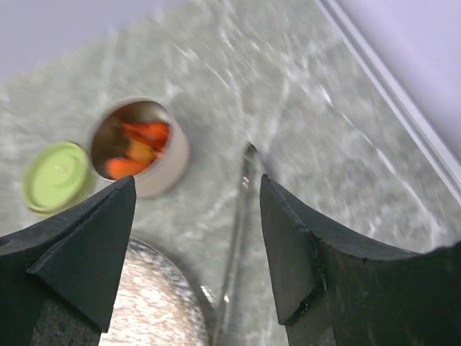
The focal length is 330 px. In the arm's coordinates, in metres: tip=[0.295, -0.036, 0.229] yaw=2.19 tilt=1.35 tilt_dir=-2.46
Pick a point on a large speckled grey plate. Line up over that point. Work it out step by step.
Large speckled grey plate: at (157, 312)
Where the gripper would land: (267, 256)
Gap right in the picture ≈ -0.117 m
Gap up in the picture ≈ -0.054 m
Picture right, in the arm's axes = (cos(yaw), sin(yaw)) = (cos(2.19), sin(2.19)) = (-0.580, 0.814)
Picture up, in the arm's axes = (-sin(yaw), cos(yaw)) = (-0.814, -0.580)
Move = gap right × picture right + gap up × picture up = -0.117 × (-0.580, 0.814) + (-0.054) × (-0.814, -0.580) = (0.112, -0.064) m
New position = tip + move = (0.295, -0.036) + (0.112, -0.064) = (0.407, -0.100) m
Length of the move = √(0.112² + (-0.064)²) = 0.129 m
Lined up before moving (within 0.02 m)? 0.129 ≥ 0.02, so no
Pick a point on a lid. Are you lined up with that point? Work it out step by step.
Lid: at (55, 176)
Where the gripper would land: (267, 256)
Gap right in the picture ≈ -0.288 m
Gap up in the picture ≈ 0.116 m
Picture right, in the arm's axes = (cos(yaw), sin(yaw)) = (cos(2.19), sin(2.19)) = (-0.580, 0.814)
Picture up, in the arm's axes = (-sin(yaw), cos(yaw)) = (-0.814, -0.580)
Move = gap right × picture right + gap up × picture up = -0.288 × (-0.580, 0.814) + 0.116 × (-0.814, -0.580) = (0.073, -0.302) m
New position = tip + move = (0.295, -0.036) + (0.073, -0.302) = (0.368, -0.338) m
Length of the move = √(0.073² + (-0.302)²) = 0.311 m
Lined up (within 0.02 m)? 0.311 ≥ 0.02, so no
